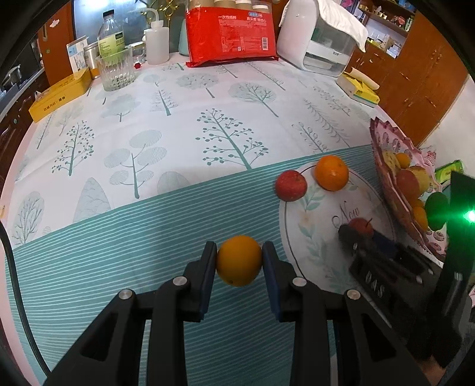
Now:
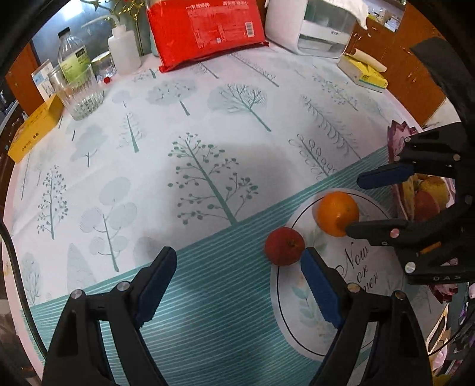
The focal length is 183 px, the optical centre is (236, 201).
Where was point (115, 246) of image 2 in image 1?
[140, 177]
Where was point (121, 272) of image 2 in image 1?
[142, 198]
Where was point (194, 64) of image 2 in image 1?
[216, 65]
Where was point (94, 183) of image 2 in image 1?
[126, 133]
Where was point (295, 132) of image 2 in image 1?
[297, 120]
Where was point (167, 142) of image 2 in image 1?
[196, 112]
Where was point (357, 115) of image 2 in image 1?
[348, 119]
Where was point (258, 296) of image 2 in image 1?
[269, 226]
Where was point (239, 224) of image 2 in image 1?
[253, 170]
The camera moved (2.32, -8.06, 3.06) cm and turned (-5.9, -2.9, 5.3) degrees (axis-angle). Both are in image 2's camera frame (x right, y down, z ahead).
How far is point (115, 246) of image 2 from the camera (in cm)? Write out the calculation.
Same point in image 1: (140, 177)
Lens distortion: too large to triangulate
Estimated depth ≈ 15.2 cm
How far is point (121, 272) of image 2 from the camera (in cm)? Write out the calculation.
Same point in image 1: (142, 198)
Lens distortion: too large to triangulate
Estimated depth ≈ 14.3 cm
